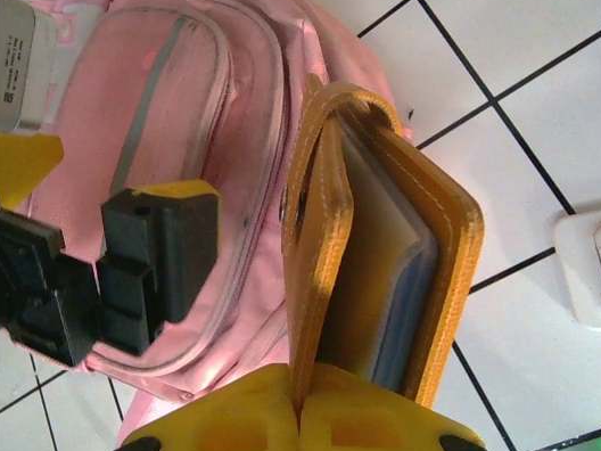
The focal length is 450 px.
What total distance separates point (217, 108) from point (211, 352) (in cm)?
14.7

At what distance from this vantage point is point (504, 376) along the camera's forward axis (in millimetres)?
280

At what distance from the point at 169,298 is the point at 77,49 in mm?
254

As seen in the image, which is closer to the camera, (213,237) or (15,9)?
(15,9)

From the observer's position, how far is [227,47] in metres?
0.256

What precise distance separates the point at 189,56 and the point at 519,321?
0.254 m

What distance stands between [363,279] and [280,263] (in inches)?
7.35

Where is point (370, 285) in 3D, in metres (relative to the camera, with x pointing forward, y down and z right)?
(0.086, 0.011, 0.013)

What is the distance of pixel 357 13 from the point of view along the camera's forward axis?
0.341m

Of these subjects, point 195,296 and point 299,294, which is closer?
point 299,294

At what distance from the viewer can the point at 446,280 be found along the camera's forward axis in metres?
0.076

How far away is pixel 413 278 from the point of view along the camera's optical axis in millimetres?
78

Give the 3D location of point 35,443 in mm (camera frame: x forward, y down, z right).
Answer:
(453, 226, -274)

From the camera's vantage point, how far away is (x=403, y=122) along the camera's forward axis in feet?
1.047

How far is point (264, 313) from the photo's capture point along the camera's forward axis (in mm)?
280

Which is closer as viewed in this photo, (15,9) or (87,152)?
(15,9)

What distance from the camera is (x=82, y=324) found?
172mm
